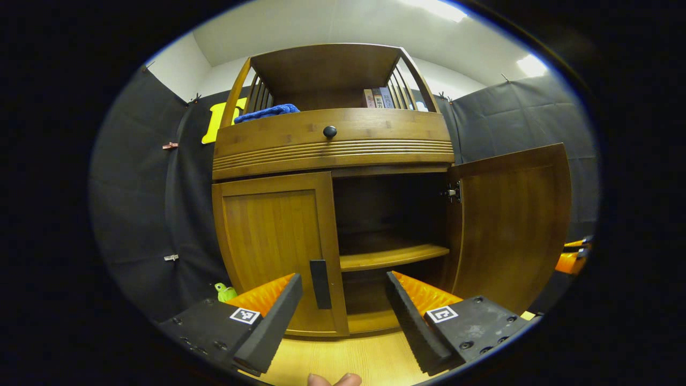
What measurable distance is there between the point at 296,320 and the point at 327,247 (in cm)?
27.7

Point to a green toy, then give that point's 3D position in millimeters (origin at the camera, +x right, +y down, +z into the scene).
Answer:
(225,292), at (-410, 387, 407)

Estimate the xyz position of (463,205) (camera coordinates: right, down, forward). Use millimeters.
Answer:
(252, 22, 290)

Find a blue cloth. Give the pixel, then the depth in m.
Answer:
(266, 112), 0.365 m

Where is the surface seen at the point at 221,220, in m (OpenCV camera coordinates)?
(-0.268, 0.061, 0.312)

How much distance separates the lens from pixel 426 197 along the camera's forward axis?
18.28 inches

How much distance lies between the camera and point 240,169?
1.036ft

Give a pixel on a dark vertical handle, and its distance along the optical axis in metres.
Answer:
(320, 276), 0.294 metres

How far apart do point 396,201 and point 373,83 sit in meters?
0.65

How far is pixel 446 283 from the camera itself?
0.32m

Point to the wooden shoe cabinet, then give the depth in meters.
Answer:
[332,145], 0.324 meters

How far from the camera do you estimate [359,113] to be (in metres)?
0.33

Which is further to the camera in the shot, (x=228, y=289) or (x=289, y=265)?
(x=228, y=289)

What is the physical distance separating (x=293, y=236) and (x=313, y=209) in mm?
73

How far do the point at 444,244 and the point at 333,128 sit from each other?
396mm

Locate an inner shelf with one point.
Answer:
(391, 257)

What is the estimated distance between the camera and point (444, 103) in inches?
38.60

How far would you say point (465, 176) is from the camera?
0.28 metres

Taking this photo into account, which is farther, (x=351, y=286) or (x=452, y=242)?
(x=351, y=286)

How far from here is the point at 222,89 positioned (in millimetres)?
732

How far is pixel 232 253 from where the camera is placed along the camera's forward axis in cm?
31.6

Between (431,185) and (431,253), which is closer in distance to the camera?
(431,253)
